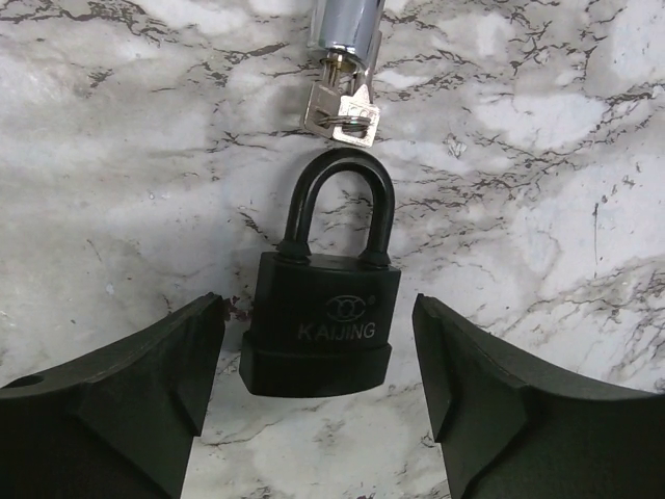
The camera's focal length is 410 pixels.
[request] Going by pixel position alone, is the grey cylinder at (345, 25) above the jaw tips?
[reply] yes
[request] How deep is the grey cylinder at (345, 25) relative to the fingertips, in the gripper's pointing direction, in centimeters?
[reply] 5.0 cm
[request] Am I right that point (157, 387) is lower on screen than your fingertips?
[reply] yes
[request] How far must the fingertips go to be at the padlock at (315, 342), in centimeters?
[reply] 1.4 cm
